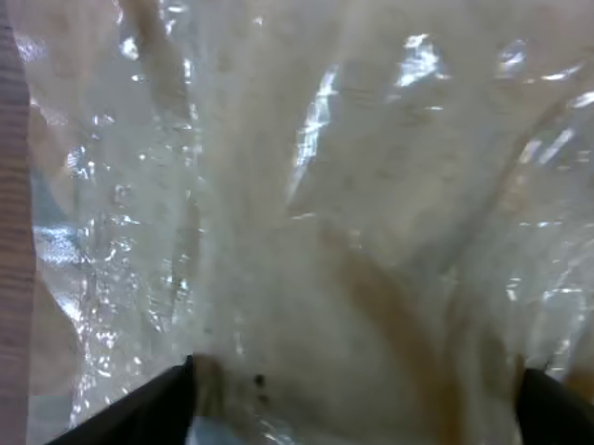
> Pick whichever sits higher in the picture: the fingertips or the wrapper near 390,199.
the wrapper near 390,199
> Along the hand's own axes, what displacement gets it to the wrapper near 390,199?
right: 0.8cm, up: 3.7cm, forward: 2.2cm
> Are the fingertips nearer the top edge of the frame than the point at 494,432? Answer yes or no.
yes
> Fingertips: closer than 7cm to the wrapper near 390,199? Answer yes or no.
yes
